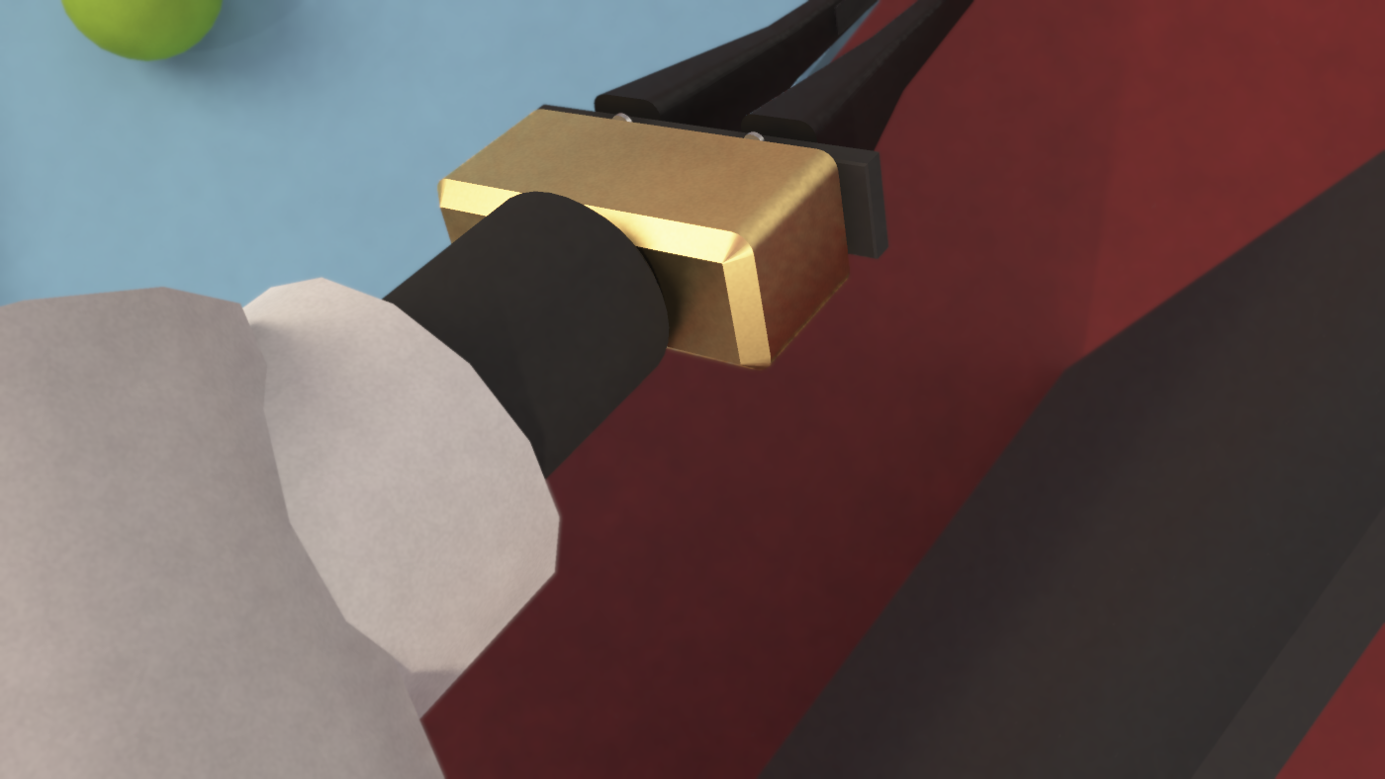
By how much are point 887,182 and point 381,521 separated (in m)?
1.447

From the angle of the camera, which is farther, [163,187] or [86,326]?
[163,187]

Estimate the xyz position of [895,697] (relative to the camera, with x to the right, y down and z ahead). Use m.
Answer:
(0.149, 0.225, 1.049)

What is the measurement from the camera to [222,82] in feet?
2.321

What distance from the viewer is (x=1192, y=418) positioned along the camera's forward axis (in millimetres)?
794

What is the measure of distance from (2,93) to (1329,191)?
0.764 m

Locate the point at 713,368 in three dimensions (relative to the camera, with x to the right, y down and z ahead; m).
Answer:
(0.023, -0.023, 1.577)

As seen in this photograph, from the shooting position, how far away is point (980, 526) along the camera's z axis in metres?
1.289

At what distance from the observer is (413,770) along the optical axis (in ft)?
0.654

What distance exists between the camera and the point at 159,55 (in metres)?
0.678

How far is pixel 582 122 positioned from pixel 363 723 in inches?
6.17

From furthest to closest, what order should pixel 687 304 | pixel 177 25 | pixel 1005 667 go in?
pixel 1005 667
pixel 177 25
pixel 687 304

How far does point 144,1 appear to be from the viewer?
2.133ft

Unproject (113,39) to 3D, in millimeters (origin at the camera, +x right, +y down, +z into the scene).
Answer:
(-267, -162, 662)

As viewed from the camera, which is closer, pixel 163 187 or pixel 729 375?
pixel 163 187

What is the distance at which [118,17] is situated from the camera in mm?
652

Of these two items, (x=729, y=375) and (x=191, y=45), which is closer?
(x=191, y=45)

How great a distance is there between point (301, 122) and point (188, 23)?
68 mm

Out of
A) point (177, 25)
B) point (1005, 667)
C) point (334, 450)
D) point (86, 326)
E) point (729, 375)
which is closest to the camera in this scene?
point (86, 326)

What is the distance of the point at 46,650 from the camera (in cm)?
17.0

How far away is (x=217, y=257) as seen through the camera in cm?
69.3

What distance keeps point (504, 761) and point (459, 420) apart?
135.8cm

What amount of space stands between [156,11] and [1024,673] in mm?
526
